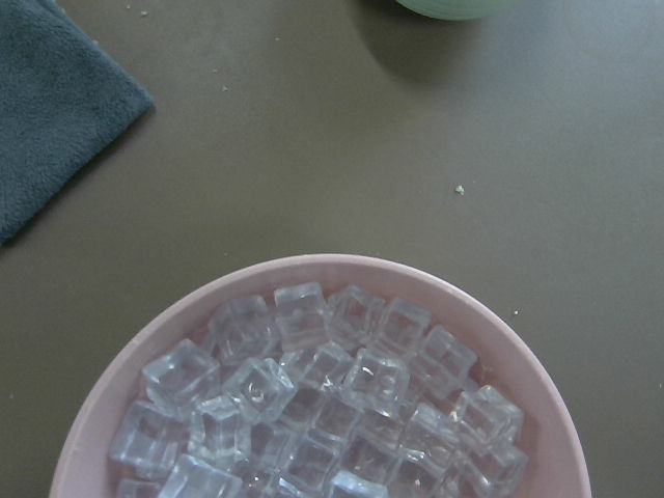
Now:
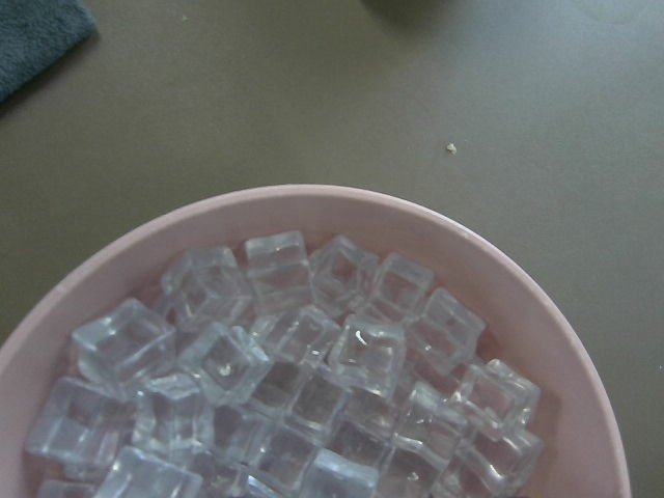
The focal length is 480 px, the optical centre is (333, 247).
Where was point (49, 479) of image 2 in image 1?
[125, 479]
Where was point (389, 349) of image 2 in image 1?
[393, 380]
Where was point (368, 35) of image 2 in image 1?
[383, 92]
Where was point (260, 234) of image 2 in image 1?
[286, 285]
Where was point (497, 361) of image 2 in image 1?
[488, 387]
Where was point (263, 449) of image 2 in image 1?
[291, 457]
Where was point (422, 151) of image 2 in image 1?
[433, 194]
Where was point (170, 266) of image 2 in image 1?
[215, 313]
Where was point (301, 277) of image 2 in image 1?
[319, 319]
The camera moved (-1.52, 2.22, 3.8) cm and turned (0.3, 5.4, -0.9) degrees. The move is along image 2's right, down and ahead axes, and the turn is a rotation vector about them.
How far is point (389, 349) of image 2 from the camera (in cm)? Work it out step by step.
Match in image 1: (393, 380)
Lens distortion: small
Without the rotation = (393, 380) rotated by (-0.3, -5.4, 0.9) degrees = (345, 382)
Parallax in x = 345 − 389 = -44 px
Pixels from centre = 345 − 333 = 12 px
Depth = (focal length × move right − pixels from centre × move ahead) / parallax = (480 × (-1.52) − 12 × 3.8) / (-44) = (-729.6 − 45.6) / (-44) = -775.2 / (-44) = 17.6 cm
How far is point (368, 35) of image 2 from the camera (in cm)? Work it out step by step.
Match in image 1: (383, 92)
Lens distortion: small
Without the rotation = (383, 92) rotated by (-0.3, -5.4, 0.9) degrees = (340, 96)
Parallax in y = 96 − 35 = 61 px
Pixels from centre = 96 − 247 = -151 px
Depth = (focal length × move down − pixels from centre × move ahead) / parallax = (480 × 2.22 − (-151) × 3.8) / 61 = (1065.6 − (-573.8)) / 61 = 1639.4 / 61 = 26.9 cm
